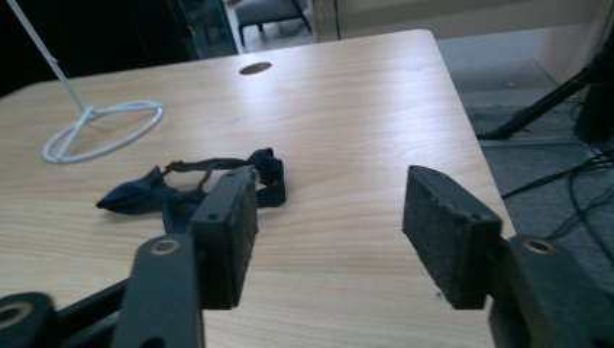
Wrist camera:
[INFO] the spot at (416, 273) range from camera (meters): 0.15
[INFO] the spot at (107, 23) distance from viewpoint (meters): 1.29
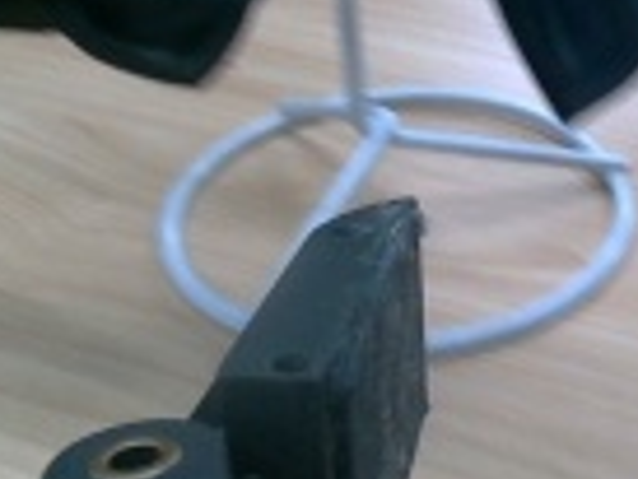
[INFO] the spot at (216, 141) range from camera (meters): 0.35
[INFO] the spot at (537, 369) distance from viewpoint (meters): 0.24
